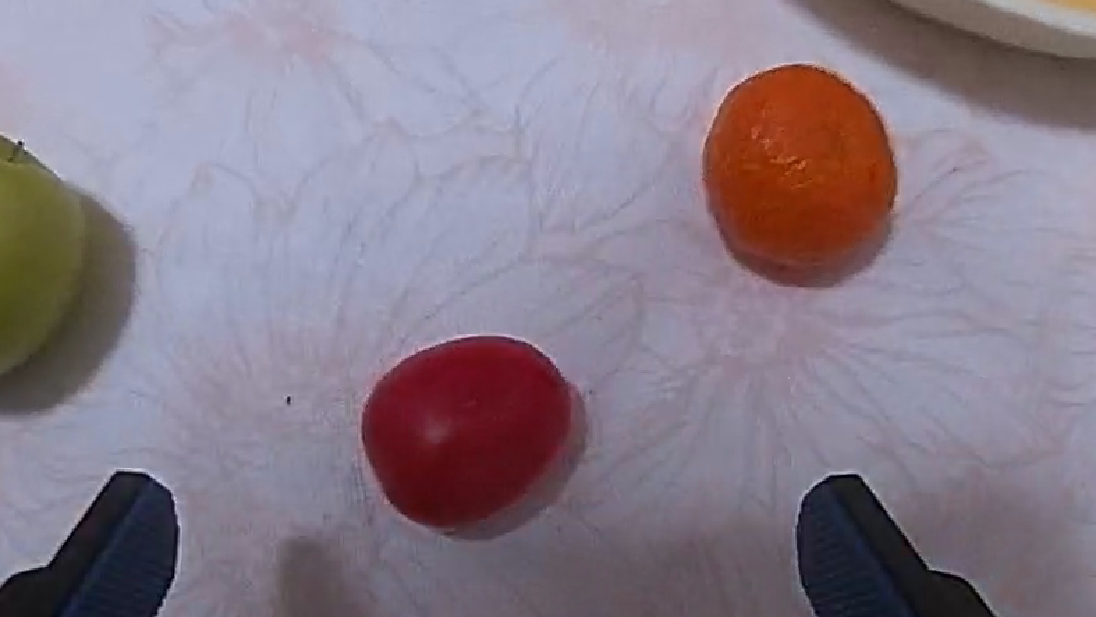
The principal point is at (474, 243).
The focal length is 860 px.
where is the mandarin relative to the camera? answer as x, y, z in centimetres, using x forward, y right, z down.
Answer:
(13.4, 5.2, -1.5)
